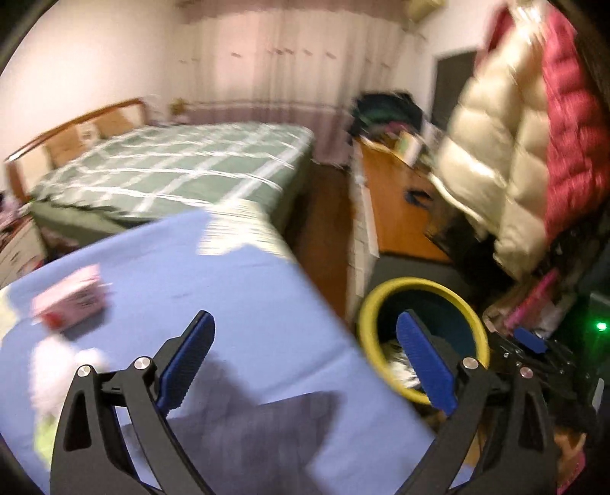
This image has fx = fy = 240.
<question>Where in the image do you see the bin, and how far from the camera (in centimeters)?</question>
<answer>(419, 284), 37.8 cm</answer>
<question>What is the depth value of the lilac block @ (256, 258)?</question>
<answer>I don't see the lilac block anywhere in the frame.</answer>
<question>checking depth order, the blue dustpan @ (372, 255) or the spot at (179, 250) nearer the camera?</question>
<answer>This photo doesn't show any blue dustpan.</answer>
